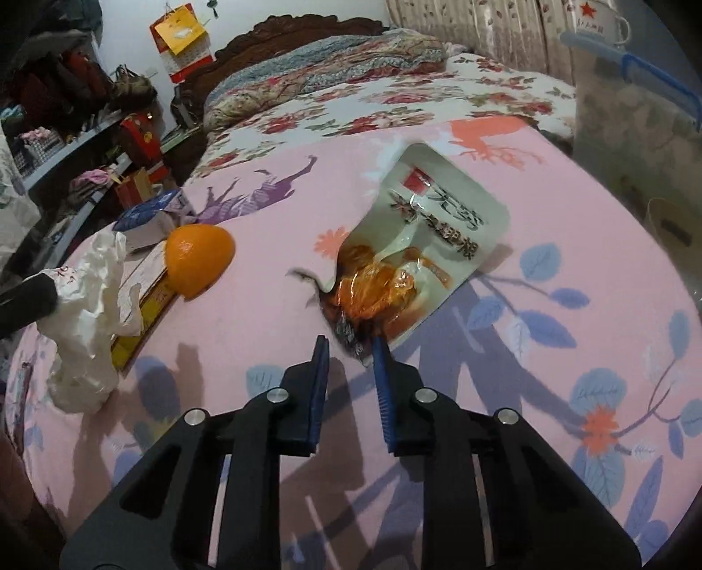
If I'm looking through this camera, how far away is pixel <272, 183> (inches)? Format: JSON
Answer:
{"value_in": 11.5}
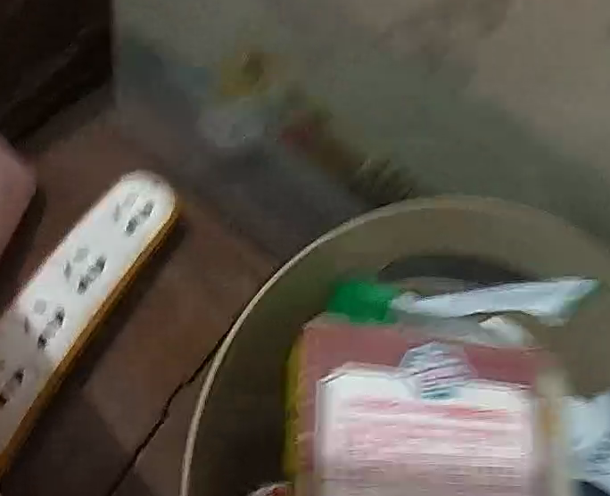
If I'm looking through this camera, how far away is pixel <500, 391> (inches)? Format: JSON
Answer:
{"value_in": 4.6}
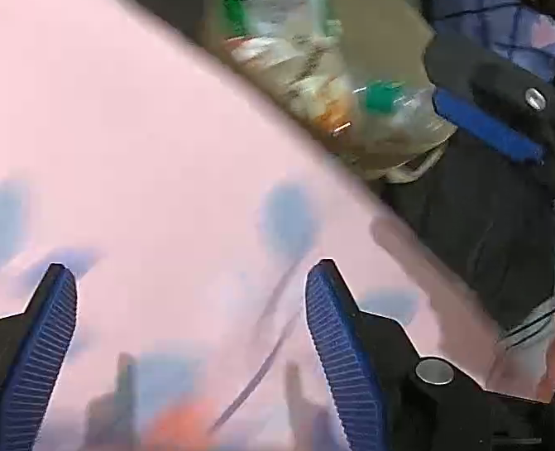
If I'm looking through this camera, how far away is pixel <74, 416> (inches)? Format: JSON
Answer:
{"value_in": 6.5}
